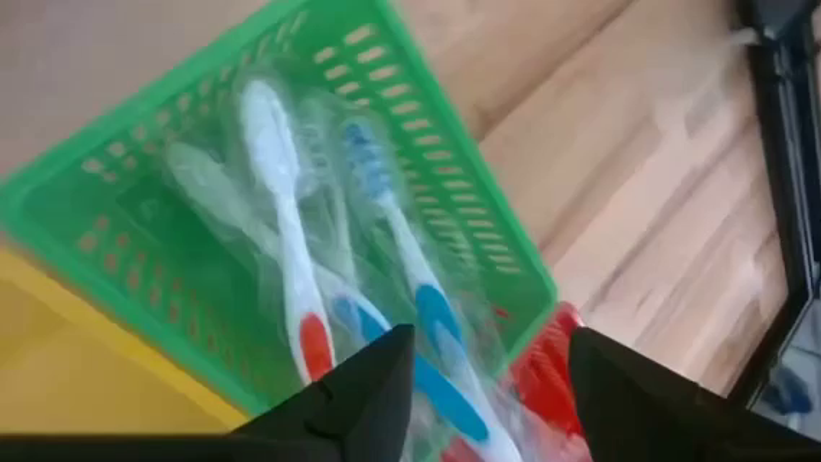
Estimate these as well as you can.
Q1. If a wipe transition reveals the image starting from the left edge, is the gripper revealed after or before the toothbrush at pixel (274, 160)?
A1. after

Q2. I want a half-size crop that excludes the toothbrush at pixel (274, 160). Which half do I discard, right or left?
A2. left

